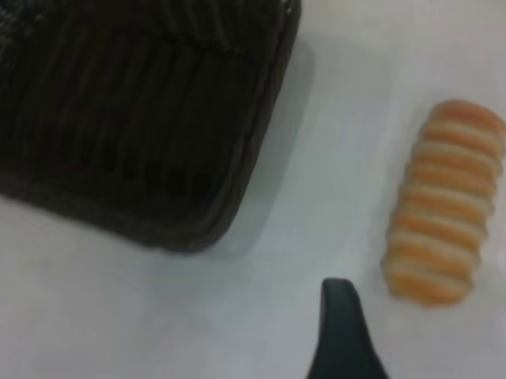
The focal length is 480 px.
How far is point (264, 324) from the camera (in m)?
0.371
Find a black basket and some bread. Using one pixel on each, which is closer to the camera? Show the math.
Black basket: at (137, 102), depth ≈ 43.7 cm
Bread: at (436, 236), depth ≈ 32.6 cm
Compare the depths: 32.6 < 43.7
Closer to the camera: bread
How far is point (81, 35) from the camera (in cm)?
45.8
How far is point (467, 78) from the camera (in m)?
0.392
